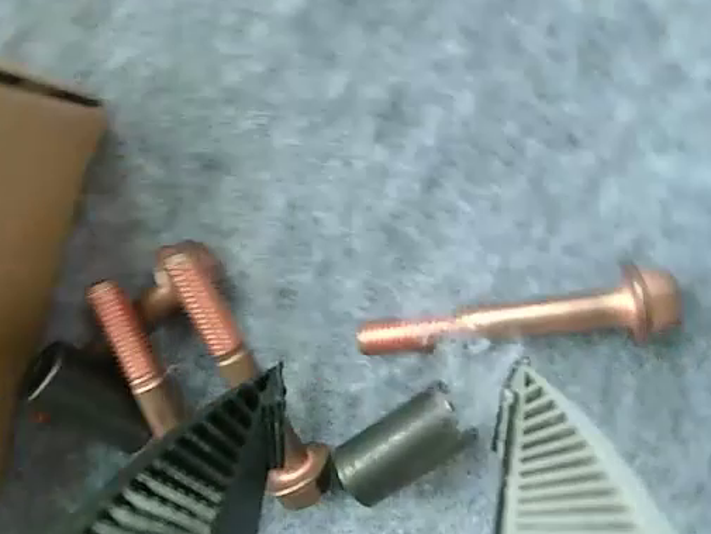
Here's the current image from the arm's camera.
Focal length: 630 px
### How far do you reckon the loose sleeve at (404, 445) is from the inner bolt at (216, 331) in centimetres?
about 5.5 centimeters

### Depth of the grey carpet at (434, 76) from the viewer in centimetres?
about 16.1 centimeters

### need distance the grey carpet at (434, 76) to the long bolt at (518, 319)
Measure in centimetres.
about 6.4 centimeters

### The loose sleeve at (404, 445): less than 7 centimeters from camera?
nope

